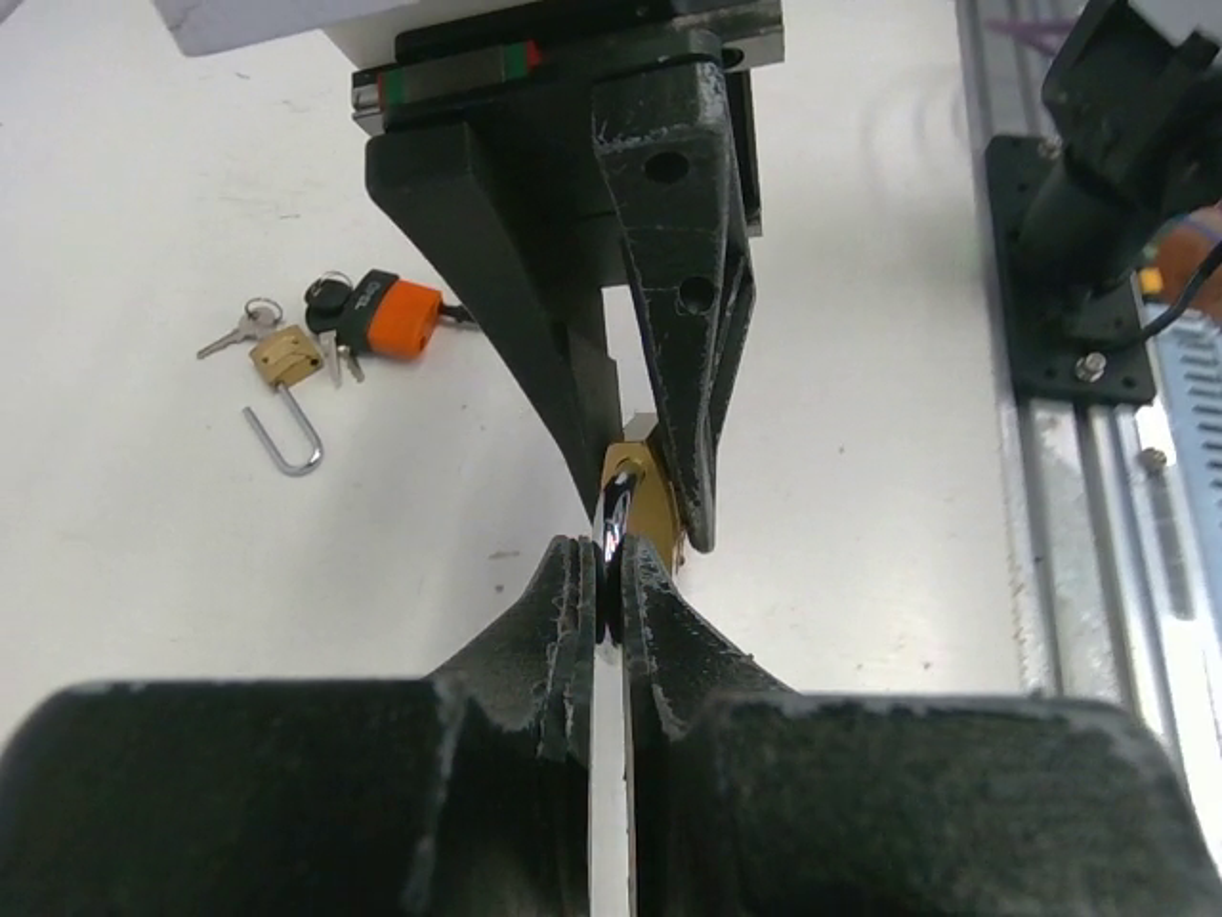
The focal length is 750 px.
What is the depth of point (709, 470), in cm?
18.9
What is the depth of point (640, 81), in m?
0.121
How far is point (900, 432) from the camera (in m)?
0.378
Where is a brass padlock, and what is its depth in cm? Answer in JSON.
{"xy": [287, 358], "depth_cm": 38.9}
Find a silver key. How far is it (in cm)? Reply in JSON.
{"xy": [260, 319], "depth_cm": 40.9}
